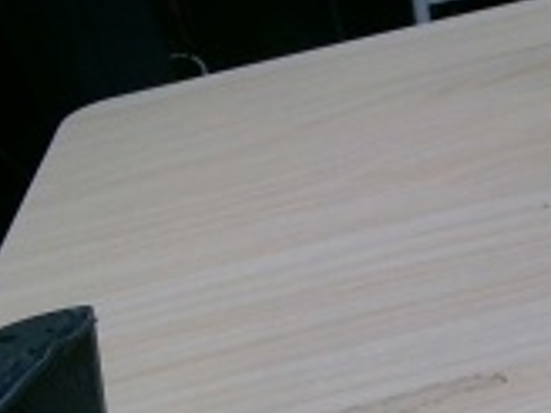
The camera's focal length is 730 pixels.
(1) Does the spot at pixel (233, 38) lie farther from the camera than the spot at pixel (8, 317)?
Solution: yes
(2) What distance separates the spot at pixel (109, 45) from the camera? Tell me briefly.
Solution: From the viewpoint of this photo, the spot at pixel (109, 45) is 1555 mm away.
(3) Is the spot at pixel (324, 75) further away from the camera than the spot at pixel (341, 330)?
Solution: yes
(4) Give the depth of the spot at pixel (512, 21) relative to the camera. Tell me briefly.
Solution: Relative to the camera, the spot at pixel (512, 21) sits at a depth of 437 mm.
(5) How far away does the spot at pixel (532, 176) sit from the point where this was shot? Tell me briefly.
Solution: The spot at pixel (532, 176) lies at roughly 279 mm from the camera.
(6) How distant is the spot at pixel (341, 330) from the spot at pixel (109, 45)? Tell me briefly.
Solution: Between the spot at pixel (109, 45) and the spot at pixel (341, 330), the distance is 1413 mm.
